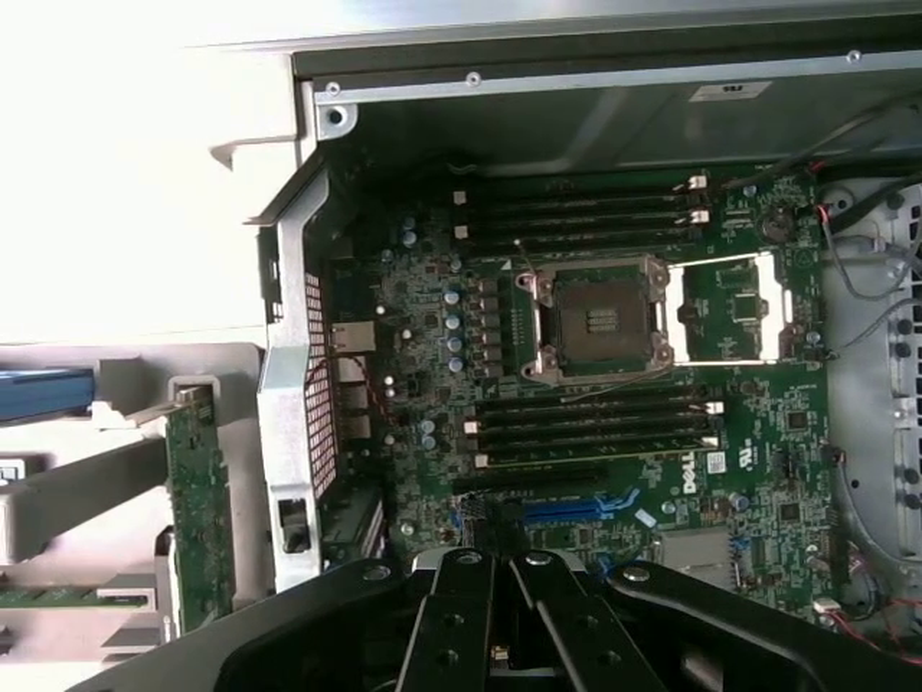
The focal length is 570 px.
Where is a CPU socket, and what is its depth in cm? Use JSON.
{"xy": [600, 309], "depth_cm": 35.0}
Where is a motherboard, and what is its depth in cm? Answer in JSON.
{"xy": [581, 364], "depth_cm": 35.1}
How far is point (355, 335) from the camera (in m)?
0.32
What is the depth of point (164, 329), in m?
0.37
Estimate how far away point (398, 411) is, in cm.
34.9
